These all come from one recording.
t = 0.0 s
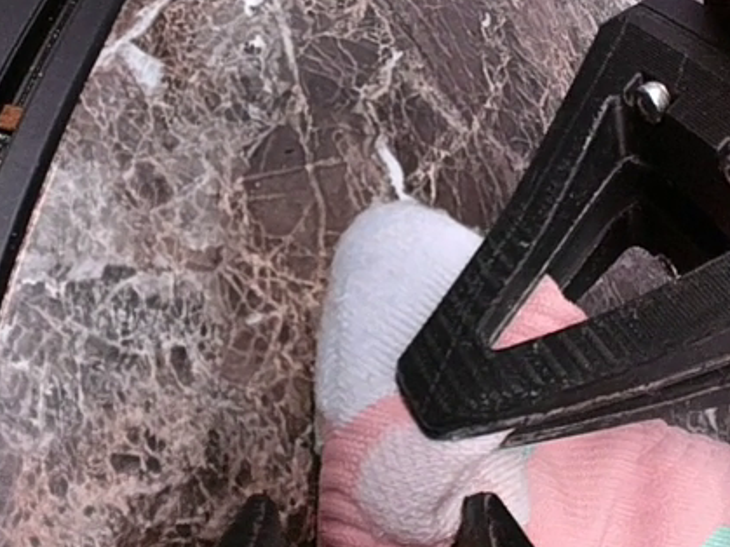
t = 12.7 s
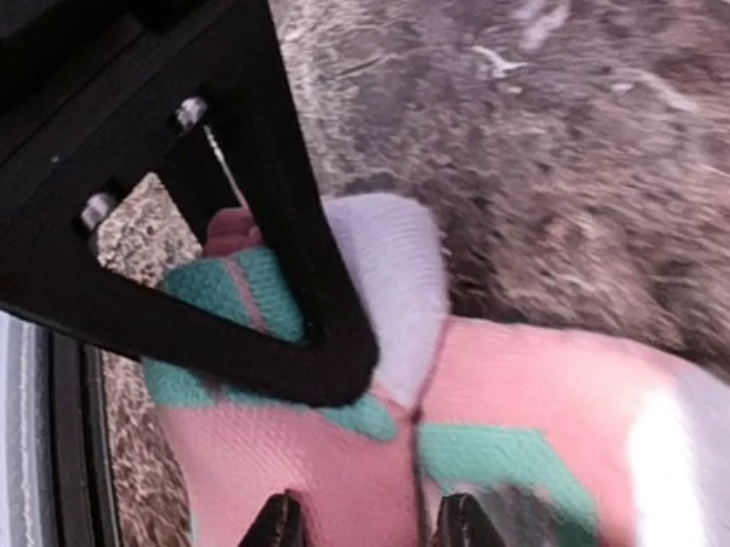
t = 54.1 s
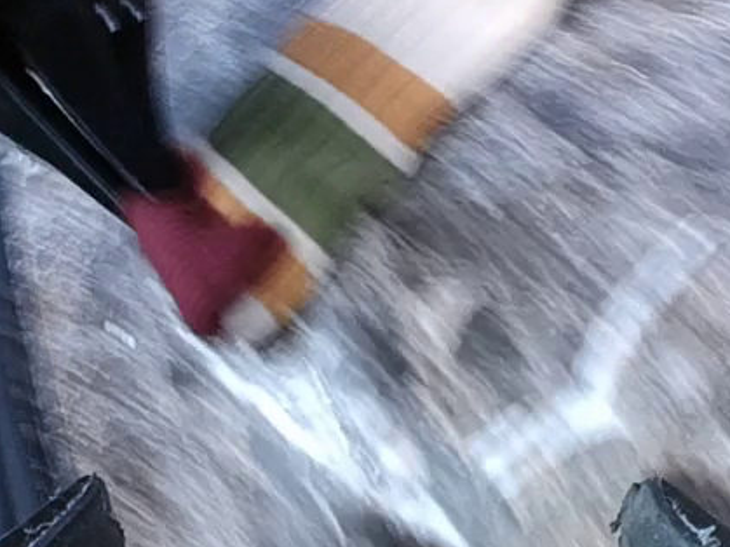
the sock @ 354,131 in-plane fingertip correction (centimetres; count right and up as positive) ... (-0.6, +3.7)
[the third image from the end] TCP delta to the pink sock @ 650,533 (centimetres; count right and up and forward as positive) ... (+6.6, -3.2, +1.3)
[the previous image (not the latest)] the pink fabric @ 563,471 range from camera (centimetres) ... 9.1
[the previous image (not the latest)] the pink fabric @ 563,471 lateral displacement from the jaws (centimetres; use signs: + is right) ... +3.2
